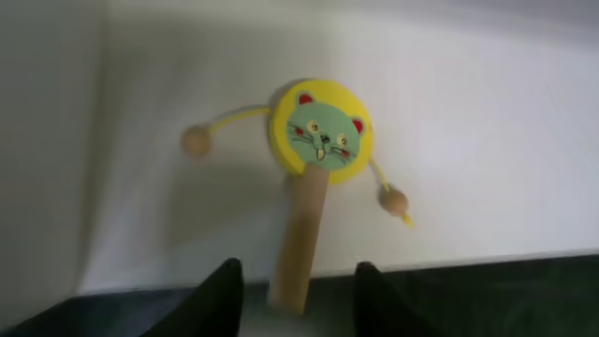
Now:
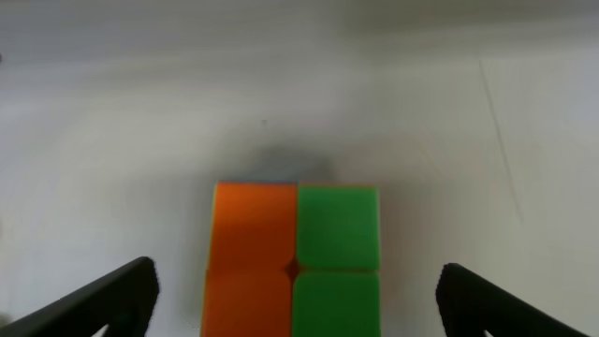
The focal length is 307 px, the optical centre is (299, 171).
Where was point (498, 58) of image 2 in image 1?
out of view
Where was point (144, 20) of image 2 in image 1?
out of view
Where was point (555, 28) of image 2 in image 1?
out of view
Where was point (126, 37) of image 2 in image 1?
out of view
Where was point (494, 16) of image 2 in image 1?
out of view
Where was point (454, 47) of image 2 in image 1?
out of view
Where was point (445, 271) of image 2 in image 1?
on the gripper
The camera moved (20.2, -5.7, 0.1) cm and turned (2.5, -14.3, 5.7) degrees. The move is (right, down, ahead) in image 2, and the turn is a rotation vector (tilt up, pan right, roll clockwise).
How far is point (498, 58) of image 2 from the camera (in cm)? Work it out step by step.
Same point in image 1: out of view, so can't triangulate
Estimated depth ≈ 18.7 cm
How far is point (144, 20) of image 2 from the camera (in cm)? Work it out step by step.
Same point in image 1: out of view, so can't triangulate
Estimated depth ≈ 18.8 cm
